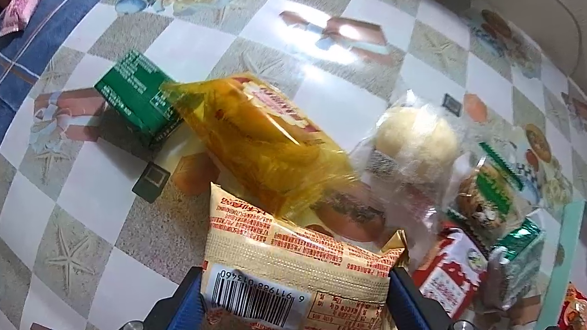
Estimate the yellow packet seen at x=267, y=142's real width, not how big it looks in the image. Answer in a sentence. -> Measured across, the yellow packet seen at x=267, y=142 comes to 2.0 inches.
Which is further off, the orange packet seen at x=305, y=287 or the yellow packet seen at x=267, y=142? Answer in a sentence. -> Given the orange packet seen at x=305, y=287 and the yellow packet seen at x=267, y=142, the farther one from the lens is the yellow packet.
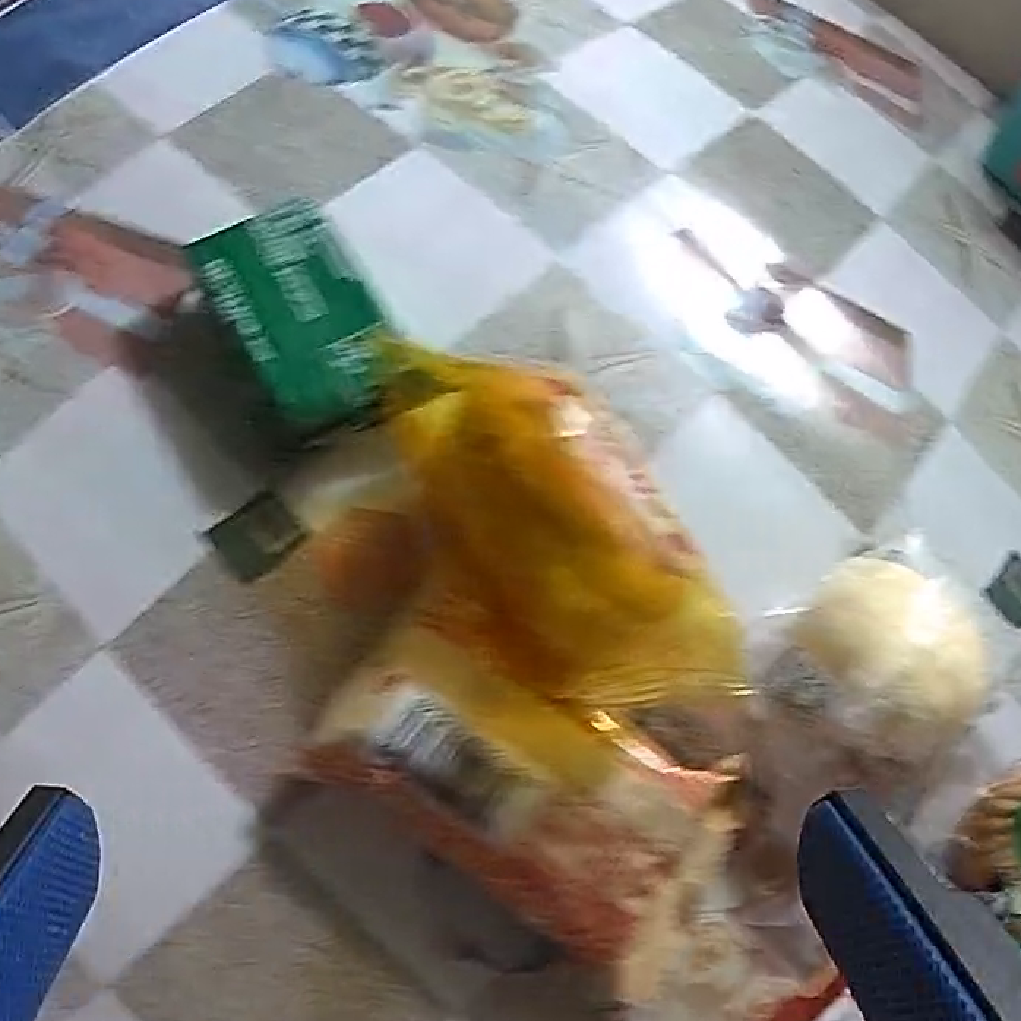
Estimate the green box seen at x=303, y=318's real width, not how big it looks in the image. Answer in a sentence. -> Measured across, the green box seen at x=303, y=318 comes to 1.6 inches.
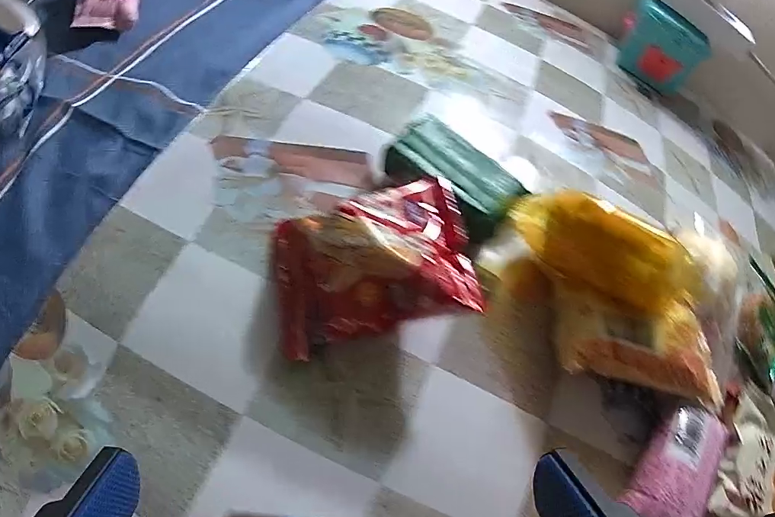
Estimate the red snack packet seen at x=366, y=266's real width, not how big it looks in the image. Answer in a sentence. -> Measured across, the red snack packet seen at x=366, y=266 comes to 2.4 inches.
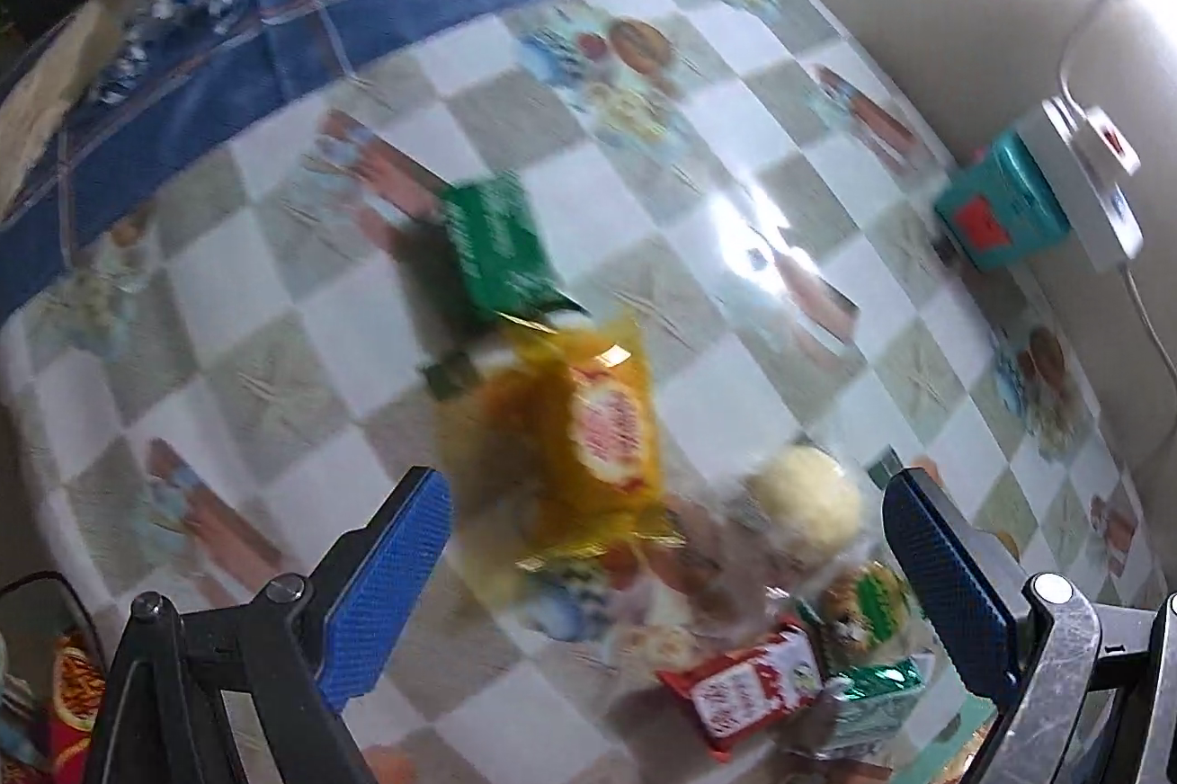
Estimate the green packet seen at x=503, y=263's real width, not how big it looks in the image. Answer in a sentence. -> Measured across, the green packet seen at x=503, y=263 comes to 1.6 inches.
